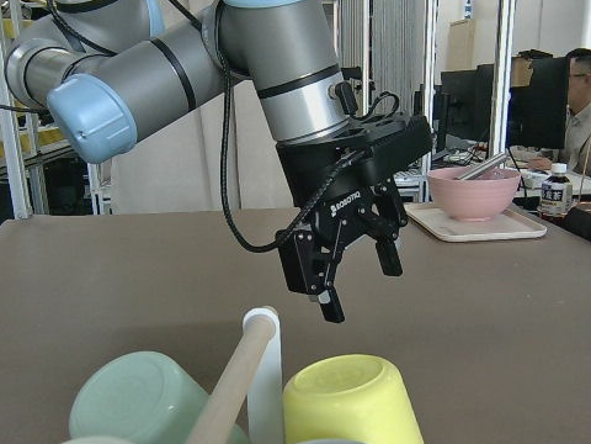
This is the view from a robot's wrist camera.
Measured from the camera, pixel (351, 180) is 17.4 in away.
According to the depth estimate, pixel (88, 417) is 10.5 in from the camera.
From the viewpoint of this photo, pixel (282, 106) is 17.7 in away.
